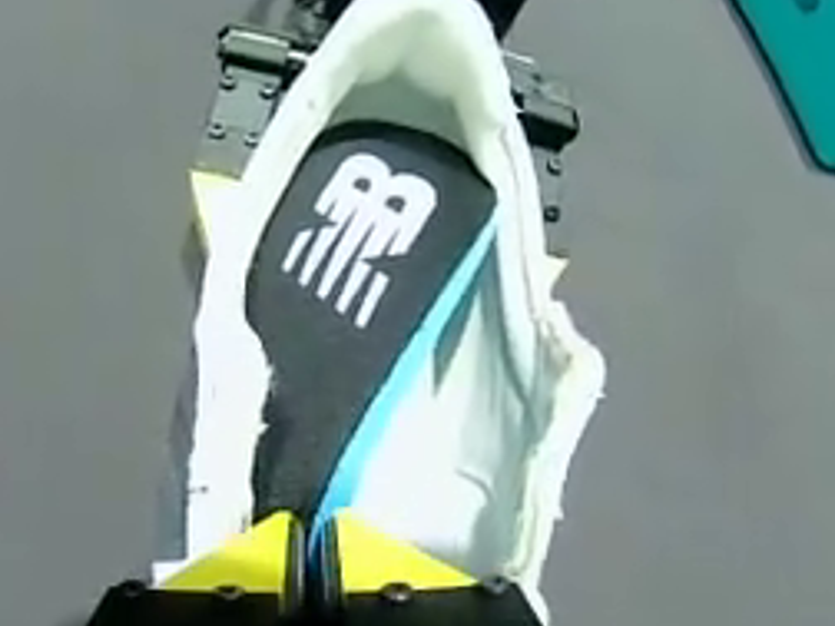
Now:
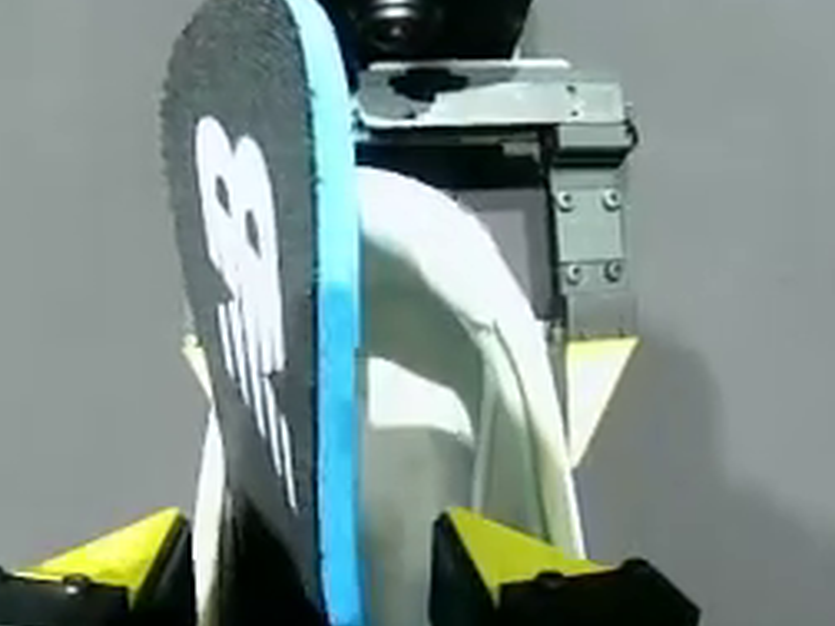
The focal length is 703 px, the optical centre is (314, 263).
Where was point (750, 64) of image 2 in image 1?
[658, 147]
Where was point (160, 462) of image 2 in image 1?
[103, 312]
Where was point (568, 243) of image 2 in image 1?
hidden
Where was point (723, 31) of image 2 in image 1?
[641, 121]
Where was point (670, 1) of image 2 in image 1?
[602, 92]
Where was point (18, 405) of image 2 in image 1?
out of view
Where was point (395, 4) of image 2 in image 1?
out of view
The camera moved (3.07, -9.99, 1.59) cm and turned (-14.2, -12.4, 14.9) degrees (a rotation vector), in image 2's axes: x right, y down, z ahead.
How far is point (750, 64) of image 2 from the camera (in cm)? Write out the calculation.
Match in image 1: (658, 147)
Lens distortion: too large to triangulate
Estimated depth ~ 23.0 cm
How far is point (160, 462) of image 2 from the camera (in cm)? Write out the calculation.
Match in image 1: (103, 312)
Lens distortion: too large to triangulate
Estimated depth ~ 23.2 cm
